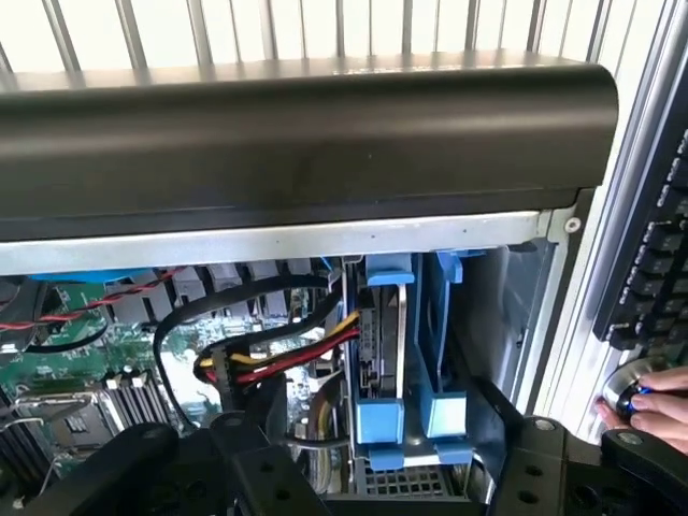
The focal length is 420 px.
Q: Please tell me the depth of point x=187, y=296 as seen from the camera. Report lengths in inches. Reply in plain English.
A: It's roughly 9.1 inches from the lens.
Q: Identify the one closer to the camera: the disk near x=378, y=355 or the keyboard near x=656, y=281. Reply in plain English.
A: I'd say the disk.
Q: point x=585, y=113 or point x=617, y=409 nearer to camera
Reply in plain English.
A: Looks like point x=585, y=113.
Q: Tell me the distance between the camera and point x=553, y=243. Report lengths in inches. Reply in plain English.
A: Point x=553, y=243 sits about 5.4 inches away.
Q: distance point x=187, y=296 and the keyboard near x=656, y=281
Report lengths in inches. Reply in plain English.
A: Looks like 13.0 inches.
Q: For point x=141, y=331 and point x=493, y=307, whose distance to the camera is larger? Reply in plain English.
A: The more distant is point x=141, y=331.
